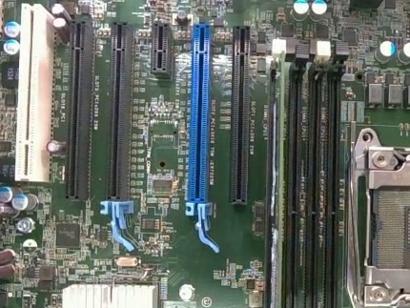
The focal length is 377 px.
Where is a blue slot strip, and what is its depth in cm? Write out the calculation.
Pixel: (198, 114)
Endpoints: (195, 25), (202, 241)
Apparent size = sqrt((202 - 195)^2 + (241 - 25)^2) = 216 px
True size: about 10.8 cm
Depth = focal length * true size / apparent size = 377 * 10.8 / 216 = 18.9 cm
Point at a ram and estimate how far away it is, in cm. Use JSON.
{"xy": [277, 198], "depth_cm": 19.2}
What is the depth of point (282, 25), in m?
0.199
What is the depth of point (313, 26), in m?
0.200
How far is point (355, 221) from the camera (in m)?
0.196
